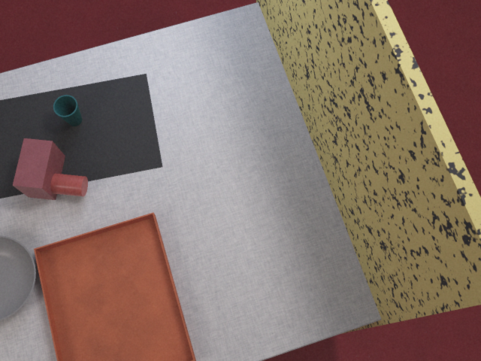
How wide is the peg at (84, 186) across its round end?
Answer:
About 0.04 m.
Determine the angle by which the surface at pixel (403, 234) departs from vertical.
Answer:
About 0 deg.
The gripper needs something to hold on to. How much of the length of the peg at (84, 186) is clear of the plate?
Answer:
About 0.06 m.
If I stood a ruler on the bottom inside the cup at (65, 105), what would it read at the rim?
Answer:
About 0.07 m.
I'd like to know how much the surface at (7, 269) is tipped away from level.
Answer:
About 0 deg.
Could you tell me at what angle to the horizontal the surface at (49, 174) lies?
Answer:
About 88 deg.
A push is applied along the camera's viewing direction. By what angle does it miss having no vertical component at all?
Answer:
About 72 deg.
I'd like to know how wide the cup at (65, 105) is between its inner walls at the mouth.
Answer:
About 0.04 m.
